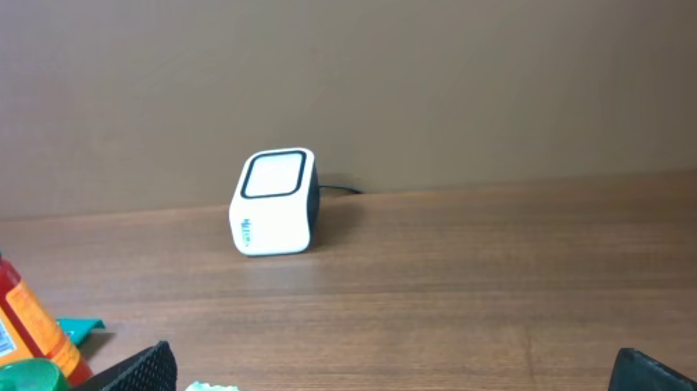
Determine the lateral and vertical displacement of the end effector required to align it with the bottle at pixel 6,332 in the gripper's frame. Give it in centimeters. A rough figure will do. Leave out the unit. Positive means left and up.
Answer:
[24, -11]
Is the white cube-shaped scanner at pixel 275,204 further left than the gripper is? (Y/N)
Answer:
Y
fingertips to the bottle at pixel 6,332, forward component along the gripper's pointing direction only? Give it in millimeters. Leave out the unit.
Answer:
140
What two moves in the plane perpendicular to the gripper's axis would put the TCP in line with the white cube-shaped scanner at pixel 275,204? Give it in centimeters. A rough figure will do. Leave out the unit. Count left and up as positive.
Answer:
[13, -14]
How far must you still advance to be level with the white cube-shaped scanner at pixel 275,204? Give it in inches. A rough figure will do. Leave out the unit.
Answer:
15
